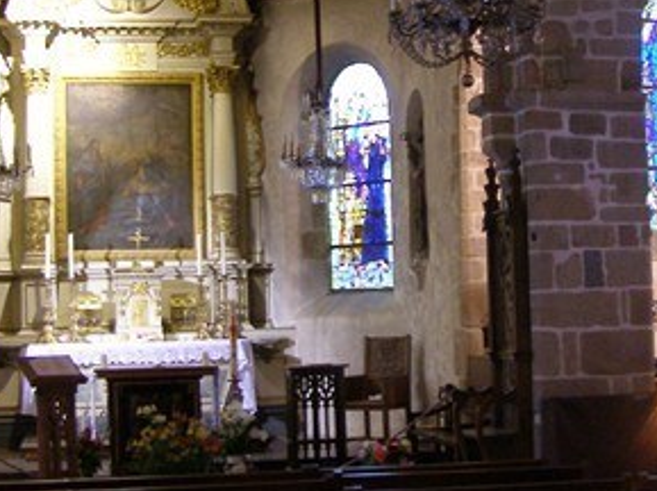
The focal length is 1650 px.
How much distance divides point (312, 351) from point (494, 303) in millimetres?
6567

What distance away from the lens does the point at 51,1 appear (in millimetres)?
18054

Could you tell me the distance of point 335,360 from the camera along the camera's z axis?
1786 centimetres

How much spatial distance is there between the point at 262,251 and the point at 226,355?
1881 mm

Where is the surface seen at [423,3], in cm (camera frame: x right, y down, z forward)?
(46, -118, 800)

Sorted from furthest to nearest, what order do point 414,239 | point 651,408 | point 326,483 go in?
point 414,239, point 651,408, point 326,483

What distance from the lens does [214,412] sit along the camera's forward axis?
54.2 ft

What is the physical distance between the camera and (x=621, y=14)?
37.0 ft

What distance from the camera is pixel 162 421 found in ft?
34.3

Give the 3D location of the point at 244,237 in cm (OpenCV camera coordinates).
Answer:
(-93, -9, 1837)

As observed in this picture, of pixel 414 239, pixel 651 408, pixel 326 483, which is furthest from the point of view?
pixel 414 239

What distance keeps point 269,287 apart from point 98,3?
3.64m

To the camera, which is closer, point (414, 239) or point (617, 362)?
point (617, 362)

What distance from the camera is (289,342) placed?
17827 mm

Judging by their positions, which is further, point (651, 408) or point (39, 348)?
point (39, 348)

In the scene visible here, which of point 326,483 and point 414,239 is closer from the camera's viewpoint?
point 326,483

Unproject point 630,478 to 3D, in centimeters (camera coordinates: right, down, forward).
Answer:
(127, 98, 694)

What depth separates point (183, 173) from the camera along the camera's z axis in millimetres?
18514

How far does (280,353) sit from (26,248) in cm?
297

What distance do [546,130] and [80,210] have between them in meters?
8.21

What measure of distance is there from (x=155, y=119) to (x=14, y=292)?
95.8 inches

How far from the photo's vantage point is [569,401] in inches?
436

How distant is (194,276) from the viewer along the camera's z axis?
59.5ft
